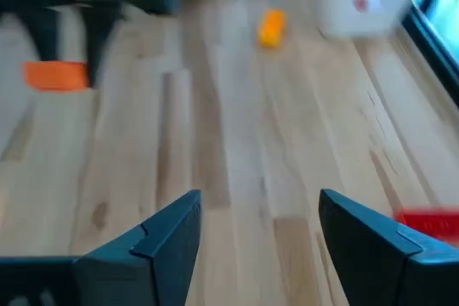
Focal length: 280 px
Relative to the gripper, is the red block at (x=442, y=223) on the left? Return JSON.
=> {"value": false}
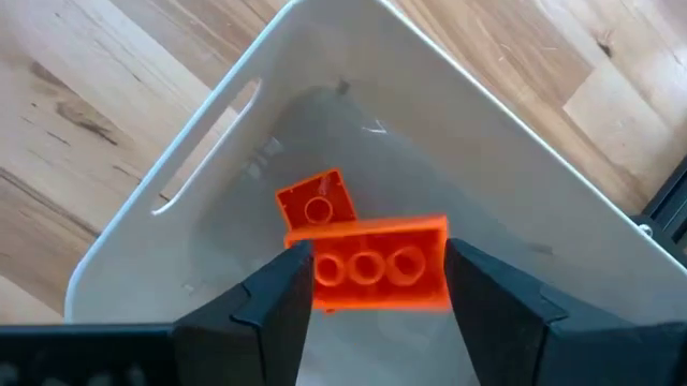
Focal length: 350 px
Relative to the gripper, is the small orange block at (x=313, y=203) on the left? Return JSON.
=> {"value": true}
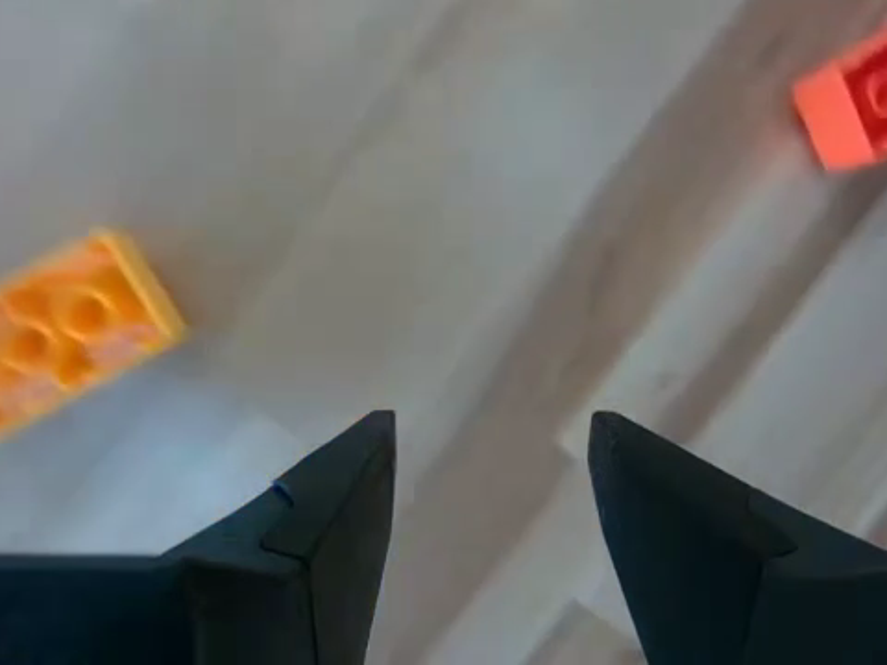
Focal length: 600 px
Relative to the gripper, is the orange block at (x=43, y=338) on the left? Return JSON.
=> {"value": true}
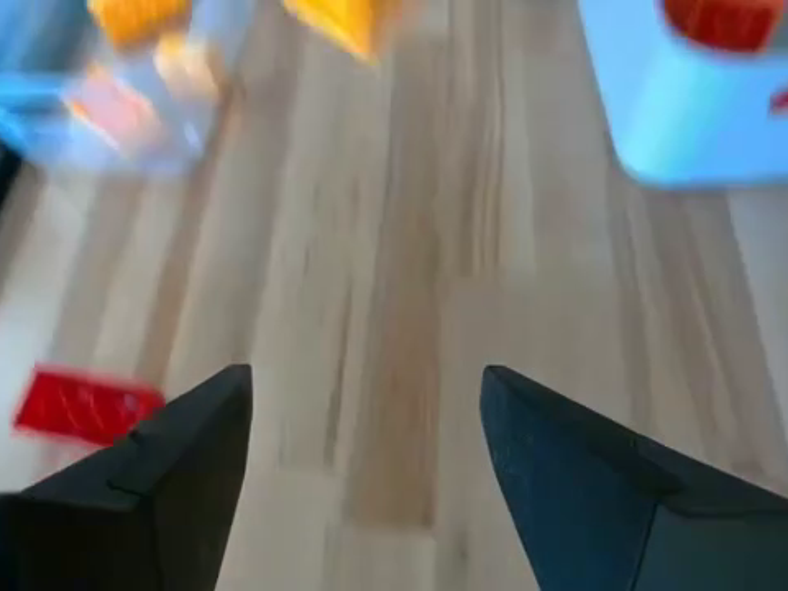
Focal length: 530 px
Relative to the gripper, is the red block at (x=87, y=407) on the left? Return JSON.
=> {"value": true}
